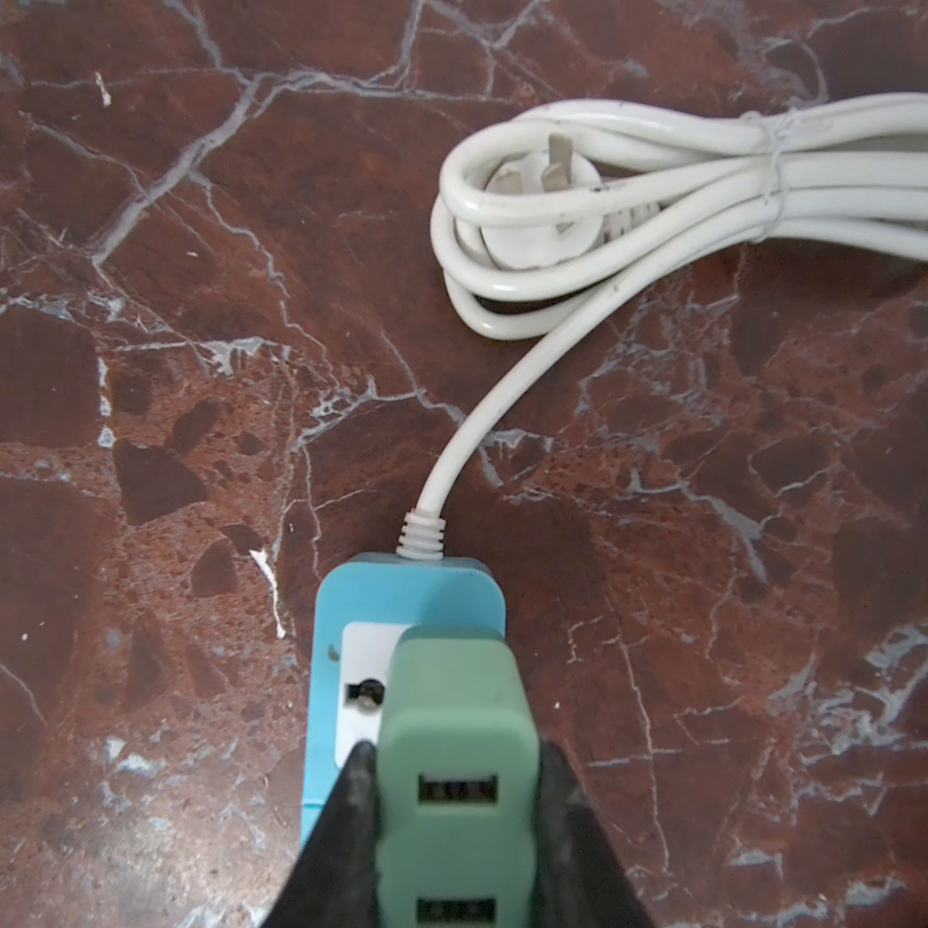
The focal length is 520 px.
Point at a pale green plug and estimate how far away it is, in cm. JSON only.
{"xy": [460, 742], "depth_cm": 8.2}
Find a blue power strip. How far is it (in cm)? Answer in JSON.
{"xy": [383, 588], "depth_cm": 13.5}
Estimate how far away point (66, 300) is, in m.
0.172
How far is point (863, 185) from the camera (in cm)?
14.9
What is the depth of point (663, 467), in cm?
16.9
